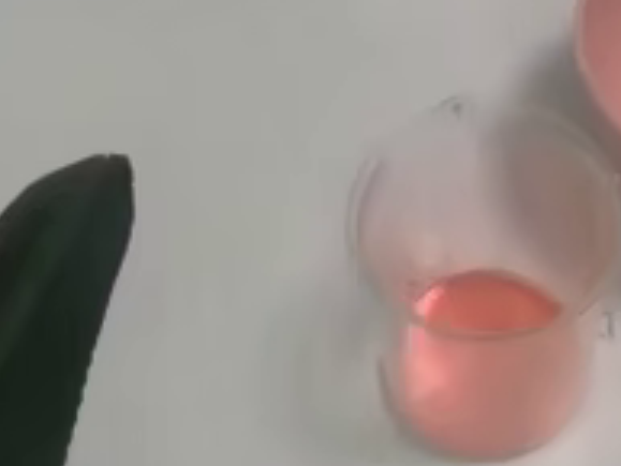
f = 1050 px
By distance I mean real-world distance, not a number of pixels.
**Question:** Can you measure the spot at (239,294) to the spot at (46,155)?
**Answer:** 11.3 cm.

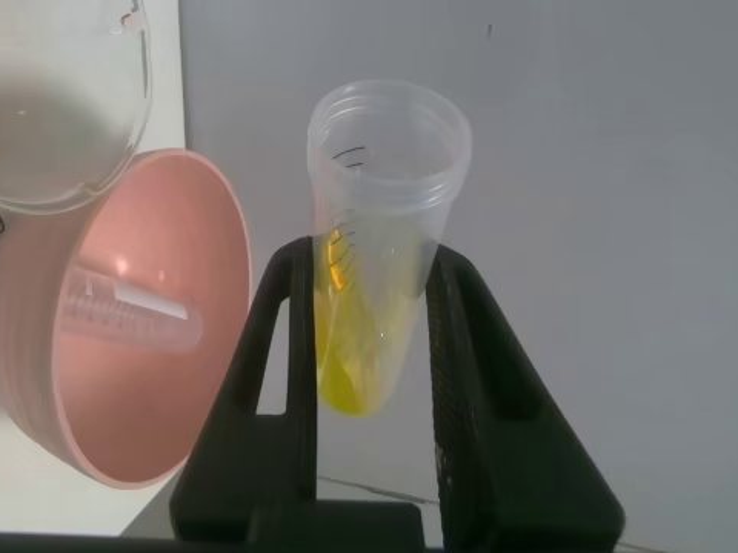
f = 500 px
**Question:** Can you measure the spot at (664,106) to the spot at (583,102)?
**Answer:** 4.0 cm.

